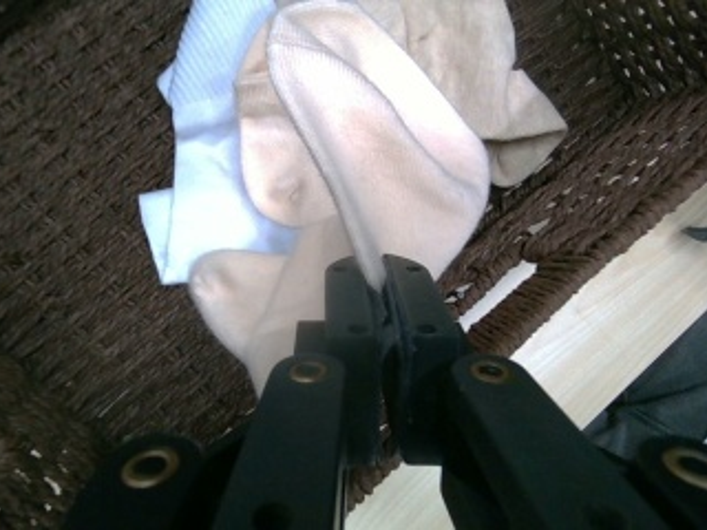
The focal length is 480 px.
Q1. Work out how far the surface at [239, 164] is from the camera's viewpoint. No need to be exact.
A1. About 25 cm

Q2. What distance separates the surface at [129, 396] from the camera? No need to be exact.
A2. About 25 cm

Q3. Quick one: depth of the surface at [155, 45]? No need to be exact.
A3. About 24 cm

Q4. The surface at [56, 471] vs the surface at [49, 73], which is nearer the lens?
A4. The surface at [56, 471]

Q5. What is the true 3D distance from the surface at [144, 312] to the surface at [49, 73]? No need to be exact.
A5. About 13 cm

